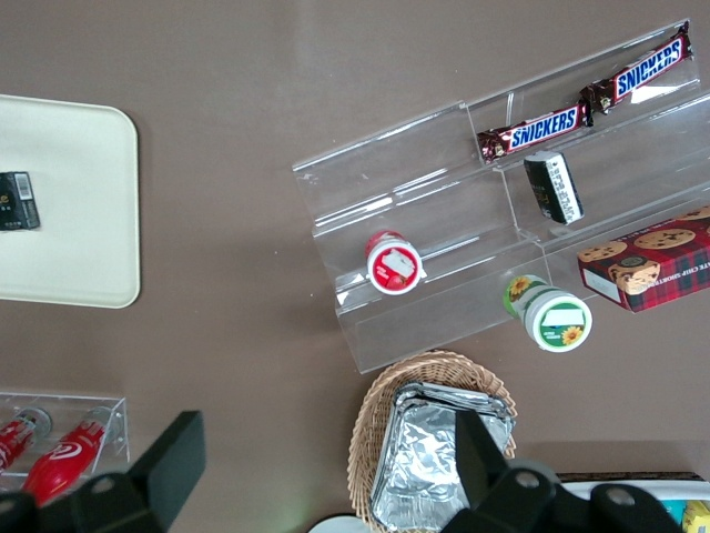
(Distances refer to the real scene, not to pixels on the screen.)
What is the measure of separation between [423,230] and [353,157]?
0.132 meters

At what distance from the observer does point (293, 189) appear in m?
0.570

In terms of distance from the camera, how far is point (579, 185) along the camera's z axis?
1.875 ft

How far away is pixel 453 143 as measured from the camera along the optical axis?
55.8 centimetres

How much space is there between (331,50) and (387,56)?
68 mm

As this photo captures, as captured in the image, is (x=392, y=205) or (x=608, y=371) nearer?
(x=392, y=205)

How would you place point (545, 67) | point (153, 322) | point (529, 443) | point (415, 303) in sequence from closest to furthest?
point (415, 303) < point (545, 67) < point (153, 322) < point (529, 443)

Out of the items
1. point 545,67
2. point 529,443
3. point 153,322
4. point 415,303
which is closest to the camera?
point 415,303

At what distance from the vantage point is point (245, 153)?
0.559 metres

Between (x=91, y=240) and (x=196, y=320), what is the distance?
170mm

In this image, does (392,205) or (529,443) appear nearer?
(392,205)

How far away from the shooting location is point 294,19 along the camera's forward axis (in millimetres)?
521

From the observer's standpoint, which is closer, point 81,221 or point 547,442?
point 81,221

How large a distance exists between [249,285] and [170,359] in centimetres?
16.0

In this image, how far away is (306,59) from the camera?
532 mm

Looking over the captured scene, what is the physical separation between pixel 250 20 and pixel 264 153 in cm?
15.1

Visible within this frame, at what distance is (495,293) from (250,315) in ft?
1.089

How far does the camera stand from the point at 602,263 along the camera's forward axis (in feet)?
1.352

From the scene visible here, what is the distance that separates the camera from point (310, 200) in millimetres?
572

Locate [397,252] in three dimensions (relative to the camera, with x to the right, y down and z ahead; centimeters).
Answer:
(3.3, -1.0, 41.3)

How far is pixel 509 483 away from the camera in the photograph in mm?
99

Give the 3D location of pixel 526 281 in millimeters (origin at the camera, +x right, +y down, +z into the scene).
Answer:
(156, 17, 418)

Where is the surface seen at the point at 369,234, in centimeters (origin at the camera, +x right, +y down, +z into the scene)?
(1.1, -3.7, 58.1)
